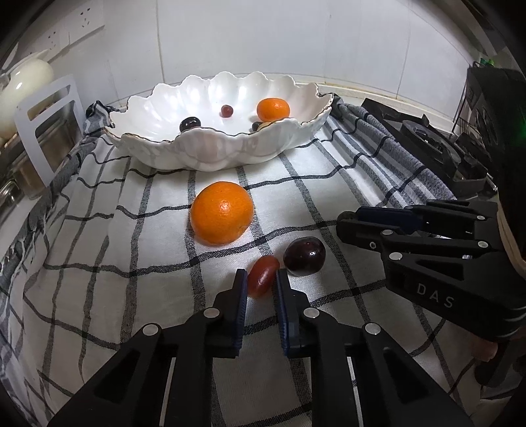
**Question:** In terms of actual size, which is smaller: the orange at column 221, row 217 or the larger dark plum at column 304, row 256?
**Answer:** The larger dark plum.

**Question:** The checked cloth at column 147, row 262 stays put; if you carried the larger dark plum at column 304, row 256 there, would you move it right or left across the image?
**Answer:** Left.

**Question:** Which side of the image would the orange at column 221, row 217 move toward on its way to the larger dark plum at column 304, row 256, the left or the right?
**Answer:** Right.

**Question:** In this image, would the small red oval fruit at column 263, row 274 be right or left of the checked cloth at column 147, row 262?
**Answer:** Right.

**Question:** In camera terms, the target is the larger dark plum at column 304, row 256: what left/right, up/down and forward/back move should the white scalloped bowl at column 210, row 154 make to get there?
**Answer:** Right 6.5 cm / down 7.3 cm / back 2.2 cm.

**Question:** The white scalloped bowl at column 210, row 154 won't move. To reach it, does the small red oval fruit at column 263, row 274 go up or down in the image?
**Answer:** Up.

